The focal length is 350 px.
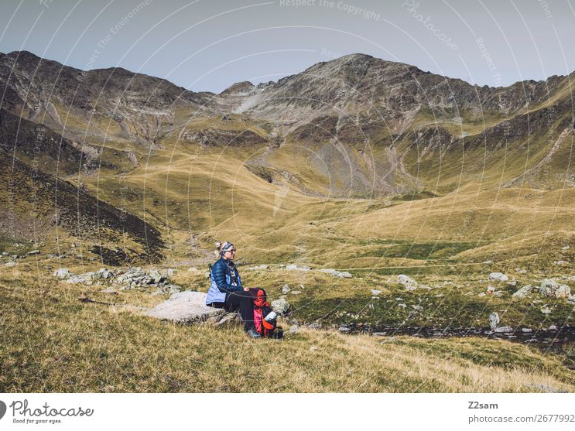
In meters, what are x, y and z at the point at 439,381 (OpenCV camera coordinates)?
(5.16, 5.64, 12.06)

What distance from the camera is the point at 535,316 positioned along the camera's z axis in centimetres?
2553

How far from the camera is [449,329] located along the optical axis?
2584cm

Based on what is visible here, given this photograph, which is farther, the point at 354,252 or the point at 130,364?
the point at 354,252

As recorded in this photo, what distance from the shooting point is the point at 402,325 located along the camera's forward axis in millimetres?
26980

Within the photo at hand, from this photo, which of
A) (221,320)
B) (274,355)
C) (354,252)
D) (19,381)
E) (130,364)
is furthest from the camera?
(354,252)

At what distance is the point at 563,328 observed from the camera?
23.5 metres

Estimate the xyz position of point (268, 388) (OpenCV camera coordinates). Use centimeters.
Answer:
(-58, 514, 1040)

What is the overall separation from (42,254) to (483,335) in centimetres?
6635

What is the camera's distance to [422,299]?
102ft

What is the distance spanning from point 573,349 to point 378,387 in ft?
54.4

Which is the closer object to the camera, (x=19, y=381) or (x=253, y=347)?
(x=19, y=381)

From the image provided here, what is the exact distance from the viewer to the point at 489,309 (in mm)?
27787

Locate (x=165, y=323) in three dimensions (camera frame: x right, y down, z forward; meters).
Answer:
(-4.91, 4.33, 14.02)

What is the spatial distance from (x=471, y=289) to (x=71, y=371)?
3174 cm

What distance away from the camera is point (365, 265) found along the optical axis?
55.9m

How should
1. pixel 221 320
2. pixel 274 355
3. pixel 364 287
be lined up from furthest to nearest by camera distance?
pixel 364 287, pixel 221 320, pixel 274 355

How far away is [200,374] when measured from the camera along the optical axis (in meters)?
10.2

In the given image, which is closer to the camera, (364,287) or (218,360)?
(218,360)

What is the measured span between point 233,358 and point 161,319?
4417 mm

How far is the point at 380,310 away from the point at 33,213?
73.1 metres

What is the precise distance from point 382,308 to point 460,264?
76.4 feet

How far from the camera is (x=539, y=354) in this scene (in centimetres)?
1993
